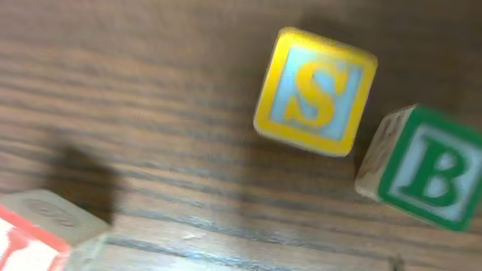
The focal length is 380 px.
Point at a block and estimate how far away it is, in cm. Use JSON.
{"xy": [319, 75], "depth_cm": 11.0}
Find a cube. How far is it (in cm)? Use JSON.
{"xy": [28, 242], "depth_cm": 11.1}
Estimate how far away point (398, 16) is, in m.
0.138
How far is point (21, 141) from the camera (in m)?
0.139
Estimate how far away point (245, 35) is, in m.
0.138
